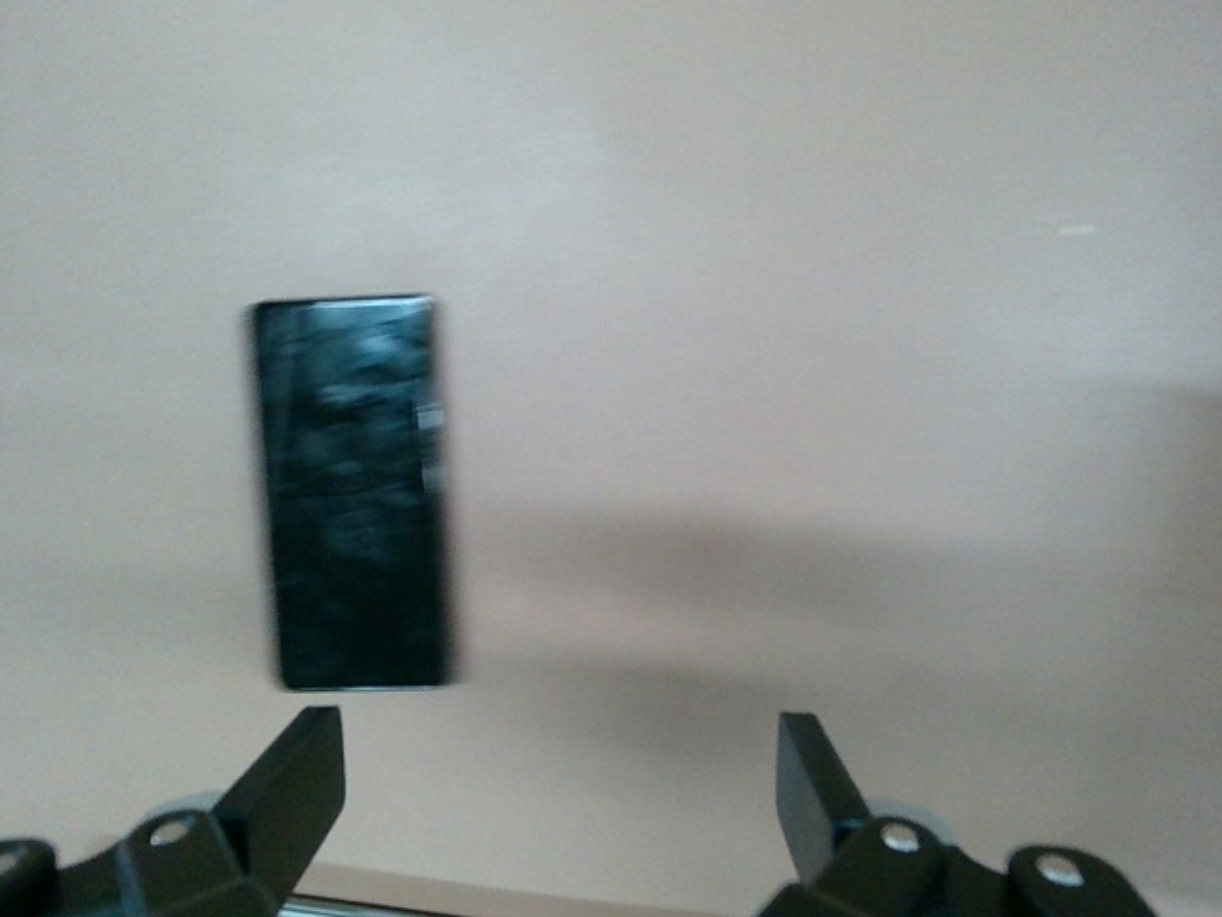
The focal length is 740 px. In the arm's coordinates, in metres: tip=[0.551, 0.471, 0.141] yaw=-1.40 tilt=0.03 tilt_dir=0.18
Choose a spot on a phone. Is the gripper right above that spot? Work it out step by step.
Phone: pixel (346, 367)
Where the gripper would land: (586, 577)
Error right in the picture ≈ -0.093 m
Error up in the picture ≈ 0.088 m
Picture right, in the arm's axes = (cos(yaw), sin(yaw)) = (cos(-1.40), sin(-1.40)) = (0.170, -0.985)
Picture up, in the arm's axes = (-sin(yaw), cos(yaw)) = (0.985, 0.170)
Move = error right * picture right + error up * picture up = -0.093 * (0.170, -0.985) + 0.088 * (0.985, 0.170) = (0.071, 0.107) m
New position = tip + move = (0.551, 0.471) + (0.071, 0.107) = (0.622, 0.578) m
Length of the move = sqrt(0.071^2 + 0.107^2) = 0.128 m
Lined up (within 0.02 m)? 0.128 >= 0.02, so no
